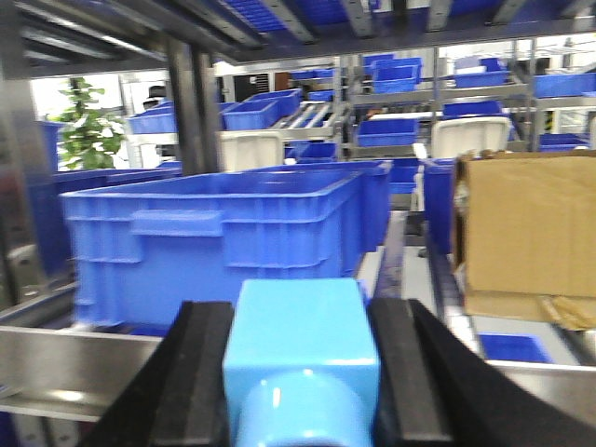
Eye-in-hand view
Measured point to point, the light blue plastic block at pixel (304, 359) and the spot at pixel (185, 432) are 2.6 cm apart.
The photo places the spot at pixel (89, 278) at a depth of 55.9 cm.
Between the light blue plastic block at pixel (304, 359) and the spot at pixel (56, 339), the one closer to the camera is the light blue plastic block at pixel (304, 359).
